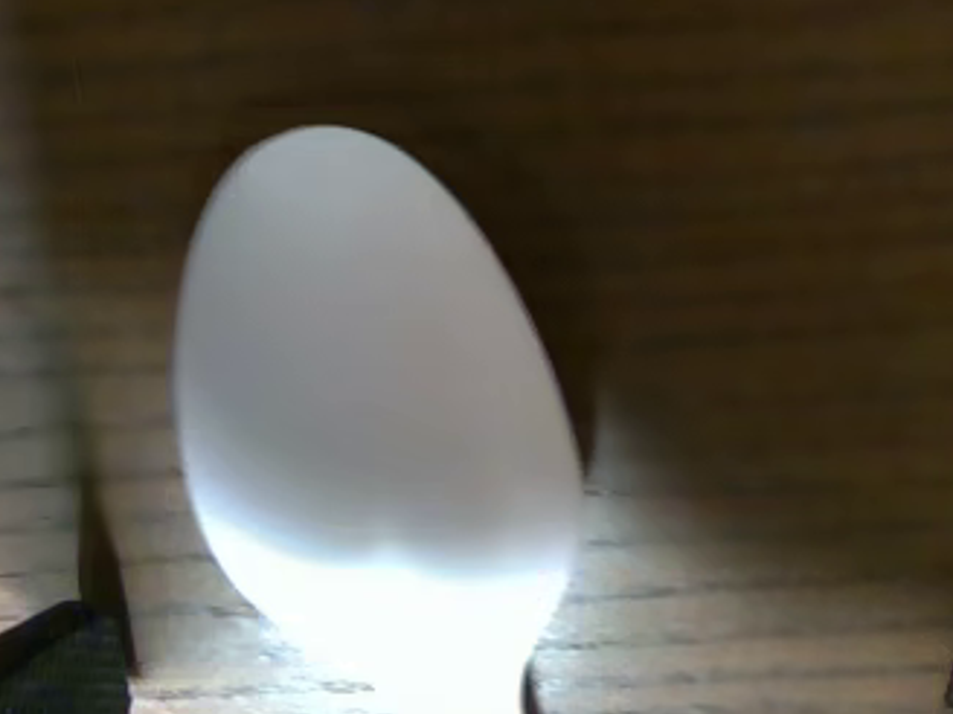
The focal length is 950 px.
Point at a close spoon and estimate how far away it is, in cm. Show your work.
Location: (373, 425)
Opposite edges: (193, 499), (579, 499)
Span in pixels = 579 − 193 = 386 px
Physical span ≈ 3.4 cm
Distance = focal length × physical span ÷ span in pixels = 950 × 3.4 ÷ 386 = 8.4 cm
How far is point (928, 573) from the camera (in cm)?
9.1
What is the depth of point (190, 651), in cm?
9.9
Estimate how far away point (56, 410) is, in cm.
8.8
